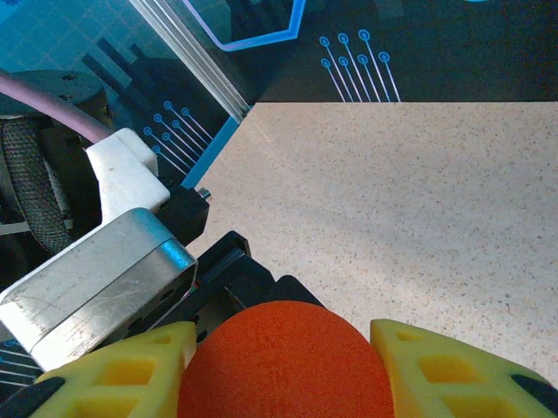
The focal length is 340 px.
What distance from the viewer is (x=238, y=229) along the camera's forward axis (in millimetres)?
596

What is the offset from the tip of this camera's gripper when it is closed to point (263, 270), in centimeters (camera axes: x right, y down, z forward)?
(-0.9, -0.9, 6.0)

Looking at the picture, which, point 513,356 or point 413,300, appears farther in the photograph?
point 413,300

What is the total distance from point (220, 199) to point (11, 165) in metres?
0.533

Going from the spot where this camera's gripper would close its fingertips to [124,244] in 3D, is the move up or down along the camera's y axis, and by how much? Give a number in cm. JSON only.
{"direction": "up", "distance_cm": 2.7}

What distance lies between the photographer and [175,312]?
0.450ft

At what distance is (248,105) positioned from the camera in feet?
2.778

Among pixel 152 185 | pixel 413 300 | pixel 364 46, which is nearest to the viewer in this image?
pixel 152 185

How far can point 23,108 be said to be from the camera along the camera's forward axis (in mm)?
132

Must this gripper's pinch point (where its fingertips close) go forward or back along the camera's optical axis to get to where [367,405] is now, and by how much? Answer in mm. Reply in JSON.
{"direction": "back", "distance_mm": 24}

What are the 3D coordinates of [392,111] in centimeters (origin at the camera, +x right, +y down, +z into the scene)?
(18.1, -16.4, 54.9)

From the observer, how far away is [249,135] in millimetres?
746

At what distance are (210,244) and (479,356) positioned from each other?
0.570 metres

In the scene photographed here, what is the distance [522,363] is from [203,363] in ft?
1.089

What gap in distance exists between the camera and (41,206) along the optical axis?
14.9cm

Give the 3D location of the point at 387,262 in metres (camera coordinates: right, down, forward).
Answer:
(0.130, 0.061, 0.414)

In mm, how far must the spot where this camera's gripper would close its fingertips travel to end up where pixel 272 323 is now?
15

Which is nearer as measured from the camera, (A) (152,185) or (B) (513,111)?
(A) (152,185)

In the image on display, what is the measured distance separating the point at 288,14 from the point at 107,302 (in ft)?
1.841

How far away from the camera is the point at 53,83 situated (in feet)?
0.508

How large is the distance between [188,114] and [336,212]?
1.542 feet

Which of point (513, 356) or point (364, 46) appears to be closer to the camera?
point (513, 356)

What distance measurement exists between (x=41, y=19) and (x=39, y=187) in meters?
0.610

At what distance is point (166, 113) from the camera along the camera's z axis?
75.0cm

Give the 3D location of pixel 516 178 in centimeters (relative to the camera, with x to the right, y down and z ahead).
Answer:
(26.9, -3.9, 38.4)

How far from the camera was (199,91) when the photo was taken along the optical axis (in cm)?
79.2

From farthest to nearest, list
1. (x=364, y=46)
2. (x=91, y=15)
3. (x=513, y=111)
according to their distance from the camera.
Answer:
(x=91, y=15), (x=364, y=46), (x=513, y=111)
